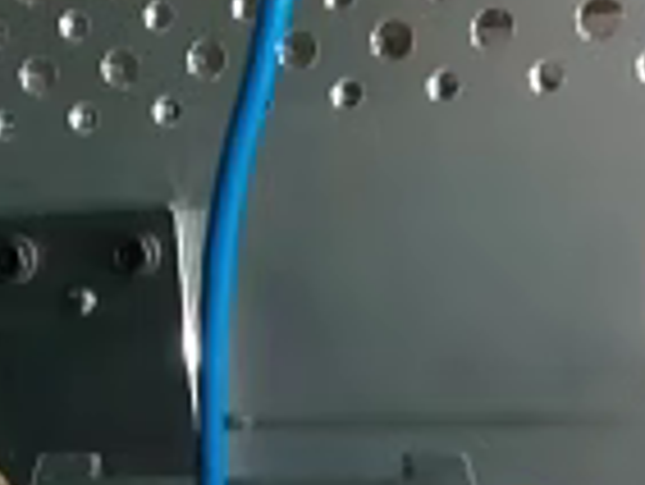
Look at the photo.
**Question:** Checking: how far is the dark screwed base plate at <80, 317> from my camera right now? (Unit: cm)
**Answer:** 30.3 centimeters

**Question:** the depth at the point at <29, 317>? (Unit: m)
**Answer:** 0.306 meters

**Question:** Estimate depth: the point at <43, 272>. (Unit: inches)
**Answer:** 12.0 inches

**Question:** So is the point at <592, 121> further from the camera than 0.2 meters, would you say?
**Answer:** yep

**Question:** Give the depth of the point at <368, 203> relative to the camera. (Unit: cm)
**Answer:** 28.7 centimeters

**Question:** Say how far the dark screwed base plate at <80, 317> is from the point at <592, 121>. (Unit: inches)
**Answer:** 4.6 inches

